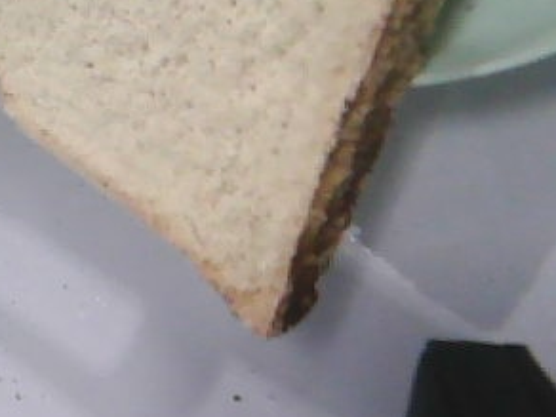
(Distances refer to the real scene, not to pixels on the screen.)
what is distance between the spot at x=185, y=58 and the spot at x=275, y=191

around 34 mm

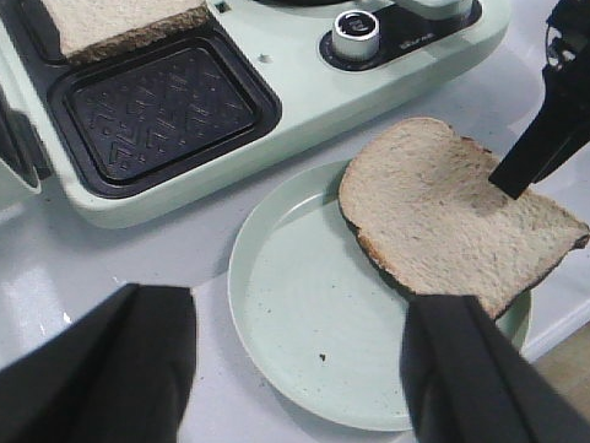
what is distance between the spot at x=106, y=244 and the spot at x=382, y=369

around 200 mm

